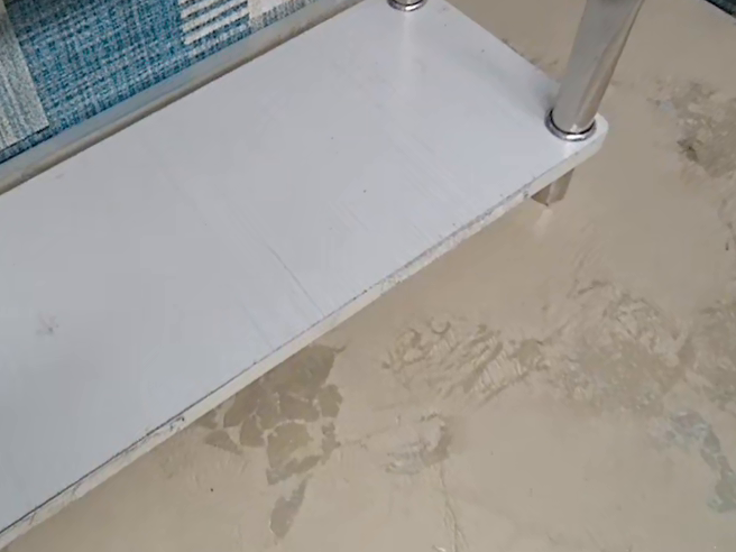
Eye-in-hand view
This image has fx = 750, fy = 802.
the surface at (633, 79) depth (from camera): 64.8 cm
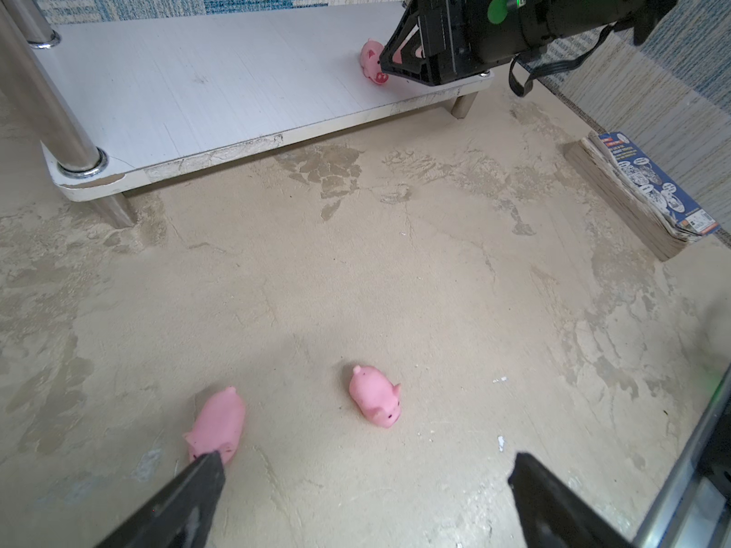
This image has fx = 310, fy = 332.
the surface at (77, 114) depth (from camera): 24.6 cm
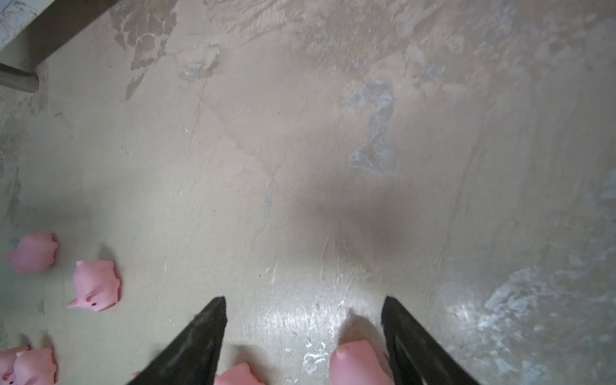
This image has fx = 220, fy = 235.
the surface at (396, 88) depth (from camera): 13.7 cm
